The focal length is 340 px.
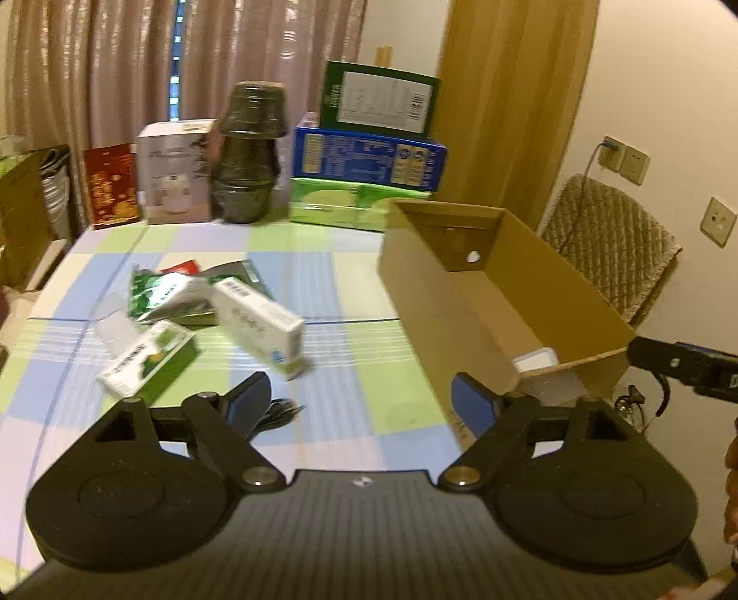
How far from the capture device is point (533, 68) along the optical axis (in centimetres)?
69.8

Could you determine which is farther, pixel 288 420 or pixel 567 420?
pixel 288 420

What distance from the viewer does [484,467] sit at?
63 millimetres

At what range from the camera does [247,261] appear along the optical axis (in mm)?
483

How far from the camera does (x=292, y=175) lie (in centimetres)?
59.3

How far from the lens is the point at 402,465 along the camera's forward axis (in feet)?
0.978

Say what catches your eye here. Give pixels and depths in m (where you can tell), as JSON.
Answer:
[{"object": "dark jar", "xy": [249, 157], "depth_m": 0.543}, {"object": "white box", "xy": [178, 173], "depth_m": 0.526}, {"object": "green-and-white carton", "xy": [148, 364], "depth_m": 0.302}, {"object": "red box", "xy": [111, 184], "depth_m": 0.487}, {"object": "table", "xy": [323, 258], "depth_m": 0.566}, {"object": "black cable", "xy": [282, 411]}]

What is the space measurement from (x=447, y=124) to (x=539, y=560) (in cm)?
88.0

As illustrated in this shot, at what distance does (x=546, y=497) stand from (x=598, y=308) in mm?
410

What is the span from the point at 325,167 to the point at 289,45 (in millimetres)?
1030

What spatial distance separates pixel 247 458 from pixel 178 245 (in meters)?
0.563

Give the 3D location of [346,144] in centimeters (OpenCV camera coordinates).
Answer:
(-2.8, -26.2, 56.3)

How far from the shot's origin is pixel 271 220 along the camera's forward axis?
64.5 centimetres

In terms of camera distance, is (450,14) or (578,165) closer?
(450,14)

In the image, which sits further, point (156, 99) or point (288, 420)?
point (156, 99)

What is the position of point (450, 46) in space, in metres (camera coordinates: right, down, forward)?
(0.206, -0.579, 0.635)

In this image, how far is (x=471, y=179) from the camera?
2.872ft

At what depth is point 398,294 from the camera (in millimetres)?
470
